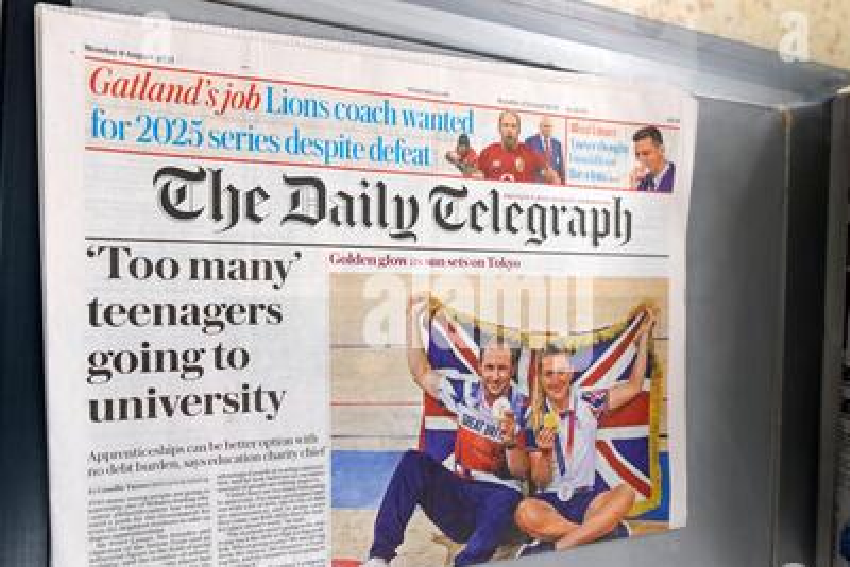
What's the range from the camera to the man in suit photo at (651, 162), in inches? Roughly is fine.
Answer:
29 in from the camera.
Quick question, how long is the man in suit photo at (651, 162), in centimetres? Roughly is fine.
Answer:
Looks like 4 cm.
